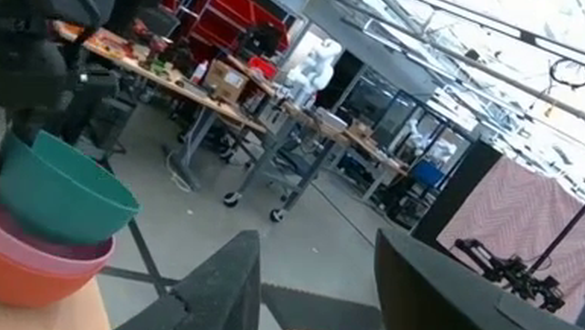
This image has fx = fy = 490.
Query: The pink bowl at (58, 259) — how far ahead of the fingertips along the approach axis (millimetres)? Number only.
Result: 280
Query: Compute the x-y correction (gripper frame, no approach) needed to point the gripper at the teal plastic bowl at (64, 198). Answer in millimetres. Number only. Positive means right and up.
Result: (-187, -121)
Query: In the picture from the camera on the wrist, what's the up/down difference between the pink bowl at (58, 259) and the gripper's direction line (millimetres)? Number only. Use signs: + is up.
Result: -175
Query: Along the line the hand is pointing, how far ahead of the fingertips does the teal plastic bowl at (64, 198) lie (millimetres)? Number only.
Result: 291
